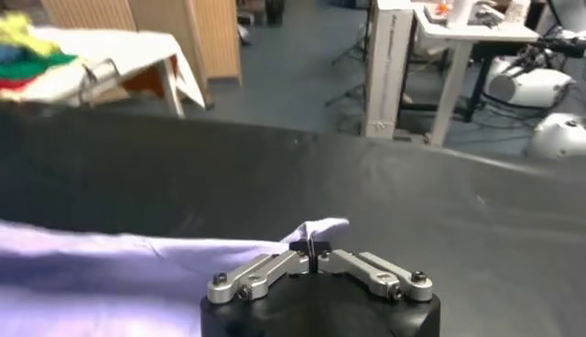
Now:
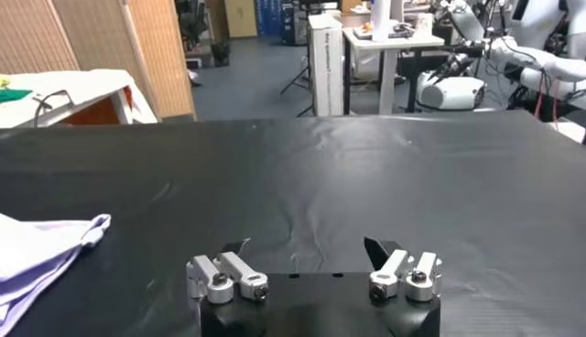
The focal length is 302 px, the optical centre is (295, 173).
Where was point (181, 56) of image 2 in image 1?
[233, 13]
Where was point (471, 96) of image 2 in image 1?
[550, 93]
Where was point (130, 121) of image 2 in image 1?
[174, 90]
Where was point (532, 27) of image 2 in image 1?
out of view
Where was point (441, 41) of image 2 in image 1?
[533, 35]
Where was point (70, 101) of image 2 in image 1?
[115, 71]
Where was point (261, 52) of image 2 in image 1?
[317, 13]
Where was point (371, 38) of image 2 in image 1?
[445, 23]
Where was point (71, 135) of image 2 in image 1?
[111, 121]
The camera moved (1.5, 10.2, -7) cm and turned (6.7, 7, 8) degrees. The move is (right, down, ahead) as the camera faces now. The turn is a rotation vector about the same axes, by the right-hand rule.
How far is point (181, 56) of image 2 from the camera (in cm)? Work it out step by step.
Match in image 1: (233, 13)
Lens distortion: small
Corrected for the turn = (233, 13) rotated by (-6.7, -7, -8) degrees = (179, 63)
Disparity in y = 63 - 56 = 7 px, too small to triangulate
Estimated depth ~ 256.1 cm
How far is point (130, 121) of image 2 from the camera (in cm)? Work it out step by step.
Match in image 1: (174, 90)
Lens distortion: small
Corrected for the turn = (174, 90) rotated by (-6.7, -7, -8) degrees = (124, 144)
Disparity in y = 144 - 121 = 23 px
Pixels from centre = 144 - 173 = -29 px
Depth = (focal length * move down - pixels from centre * move ahead) / disparity = (302 * 10.2 - (-29) * (-7)) / 23 = (3080.4 - 203) / 23 = 2877.4 / 23 = 125.1 cm
